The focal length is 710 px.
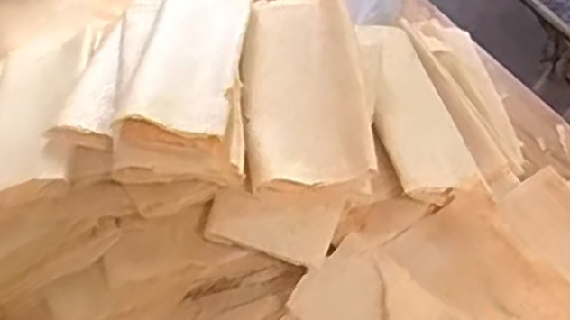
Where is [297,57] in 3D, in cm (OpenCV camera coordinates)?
(1.3, -11.0, 75.6)

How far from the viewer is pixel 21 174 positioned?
24.97 inches

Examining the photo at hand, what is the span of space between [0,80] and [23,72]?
3.1 centimetres

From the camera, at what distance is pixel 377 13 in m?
1.030

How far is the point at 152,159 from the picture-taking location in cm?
62.5

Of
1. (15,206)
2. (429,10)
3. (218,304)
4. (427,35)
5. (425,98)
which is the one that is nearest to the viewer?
(15,206)

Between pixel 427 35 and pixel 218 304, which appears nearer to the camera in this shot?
pixel 218 304

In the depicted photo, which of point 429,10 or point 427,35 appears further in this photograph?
point 429,10

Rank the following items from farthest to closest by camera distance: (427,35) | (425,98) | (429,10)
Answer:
(429,10)
(427,35)
(425,98)

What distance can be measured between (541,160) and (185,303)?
1.512 ft

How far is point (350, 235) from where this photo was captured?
671 mm

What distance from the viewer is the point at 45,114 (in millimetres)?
695

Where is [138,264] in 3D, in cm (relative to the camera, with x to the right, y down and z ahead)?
(-13.6, 9.7, 65.9)

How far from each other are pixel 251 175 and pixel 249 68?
0.452ft

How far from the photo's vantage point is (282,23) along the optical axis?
2.570ft

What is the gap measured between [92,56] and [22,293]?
0.262 meters

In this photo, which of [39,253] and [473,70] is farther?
[473,70]

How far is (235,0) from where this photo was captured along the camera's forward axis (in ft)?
2.596

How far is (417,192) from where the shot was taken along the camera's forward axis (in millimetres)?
677

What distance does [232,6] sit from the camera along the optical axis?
774 millimetres

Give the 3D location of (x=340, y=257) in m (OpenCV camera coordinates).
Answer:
(0.052, 0.092, 0.664)

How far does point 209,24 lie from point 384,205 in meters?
0.259

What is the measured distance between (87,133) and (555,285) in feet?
1.548
